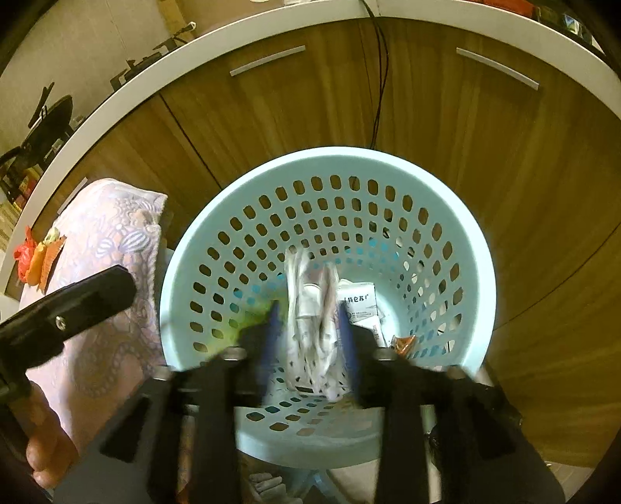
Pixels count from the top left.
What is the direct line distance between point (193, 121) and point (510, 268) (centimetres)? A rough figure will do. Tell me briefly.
Roughly 66 centimetres in a straight line.
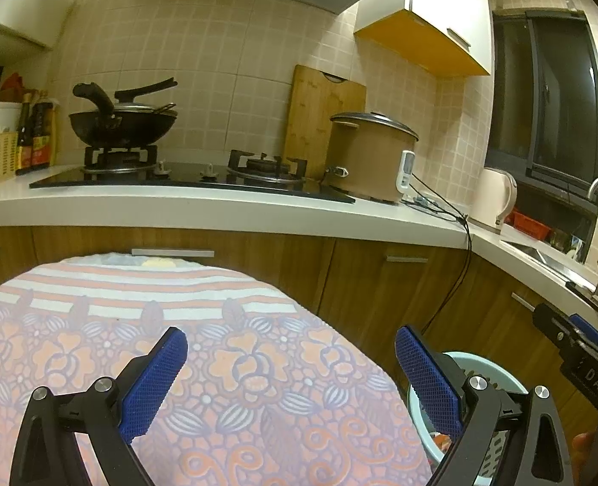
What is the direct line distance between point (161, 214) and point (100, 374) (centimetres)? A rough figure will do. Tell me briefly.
Roughly 25 centimetres in a straight line.
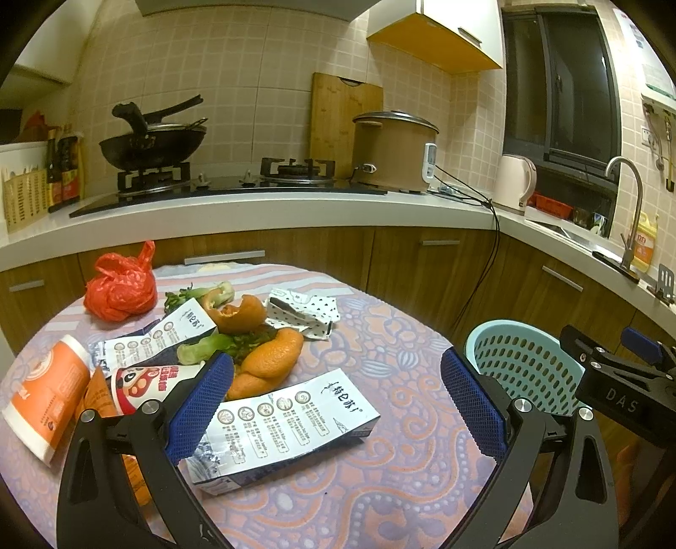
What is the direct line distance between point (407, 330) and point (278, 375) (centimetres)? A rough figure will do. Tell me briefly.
Roughly 17 centimetres in a straight line.
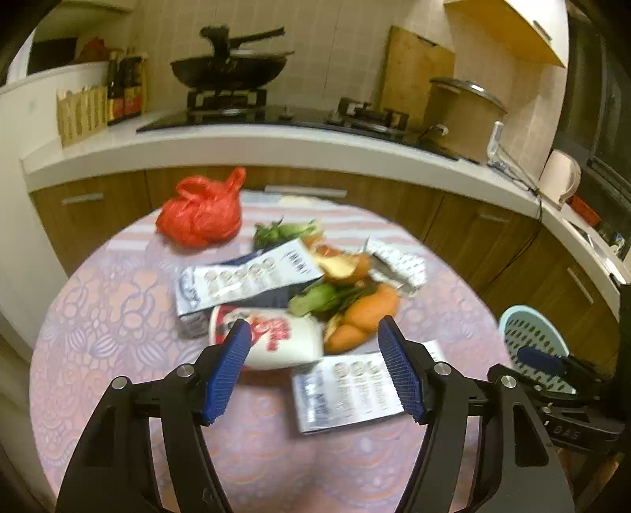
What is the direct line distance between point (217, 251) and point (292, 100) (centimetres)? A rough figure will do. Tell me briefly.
Roughly 76 centimetres in a straight line.
